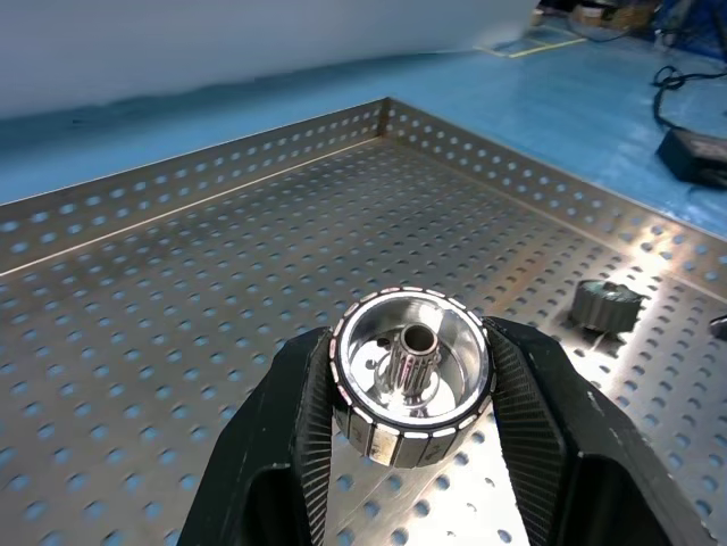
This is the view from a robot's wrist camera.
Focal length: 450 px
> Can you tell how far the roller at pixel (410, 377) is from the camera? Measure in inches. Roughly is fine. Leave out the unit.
4
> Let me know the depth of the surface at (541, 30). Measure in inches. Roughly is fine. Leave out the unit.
42
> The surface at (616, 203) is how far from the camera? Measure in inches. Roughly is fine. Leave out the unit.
13
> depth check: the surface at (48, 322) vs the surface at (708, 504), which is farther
surface at (48, 322)
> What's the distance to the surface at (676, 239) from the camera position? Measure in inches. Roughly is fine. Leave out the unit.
13
